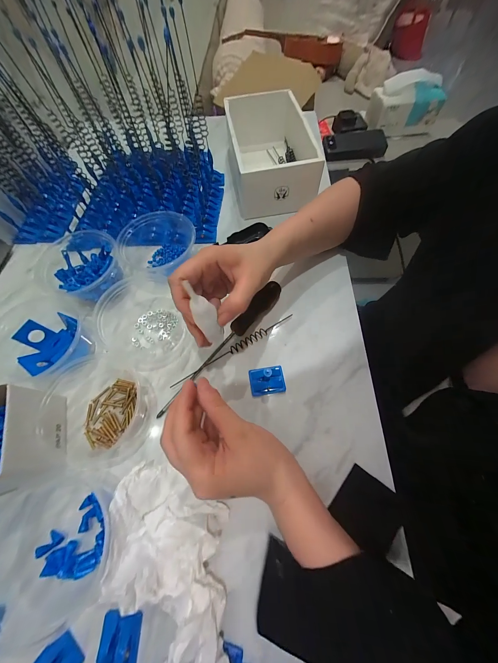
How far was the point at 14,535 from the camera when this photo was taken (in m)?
0.255

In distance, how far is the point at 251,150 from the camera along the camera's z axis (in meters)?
0.515

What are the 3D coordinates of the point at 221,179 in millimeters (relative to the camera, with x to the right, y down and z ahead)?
(-56, -308, 482)

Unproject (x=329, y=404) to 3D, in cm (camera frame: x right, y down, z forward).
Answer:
(10.0, 9.0, 29.5)

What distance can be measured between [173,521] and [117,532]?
51 millimetres

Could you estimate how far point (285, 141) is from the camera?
51.6 centimetres

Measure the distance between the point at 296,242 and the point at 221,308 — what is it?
142 mm

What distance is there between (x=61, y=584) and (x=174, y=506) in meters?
0.126

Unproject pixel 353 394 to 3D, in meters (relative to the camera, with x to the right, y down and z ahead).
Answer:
(0.131, 0.078, 0.297)

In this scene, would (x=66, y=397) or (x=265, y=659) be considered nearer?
(x=265, y=659)

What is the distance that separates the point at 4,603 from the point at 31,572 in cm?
2.5

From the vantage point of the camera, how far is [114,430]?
28.6 cm

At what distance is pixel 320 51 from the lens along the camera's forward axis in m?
0.937

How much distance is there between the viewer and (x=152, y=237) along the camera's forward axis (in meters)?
0.416

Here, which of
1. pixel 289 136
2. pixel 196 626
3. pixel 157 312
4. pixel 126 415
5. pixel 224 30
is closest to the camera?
pixel 196 626

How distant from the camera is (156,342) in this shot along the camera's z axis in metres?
0.341

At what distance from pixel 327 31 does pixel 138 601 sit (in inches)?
86.00

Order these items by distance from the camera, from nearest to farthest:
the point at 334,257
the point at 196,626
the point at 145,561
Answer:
the point at 196,626
the point at 145,561
the point at 334,257

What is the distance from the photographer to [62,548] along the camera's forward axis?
0.241 m

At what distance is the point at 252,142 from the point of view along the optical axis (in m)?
0.512

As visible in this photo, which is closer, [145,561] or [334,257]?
[145,561]

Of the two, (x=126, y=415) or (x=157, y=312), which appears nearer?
(x=126, y=415)

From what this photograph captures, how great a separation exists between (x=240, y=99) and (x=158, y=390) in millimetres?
541
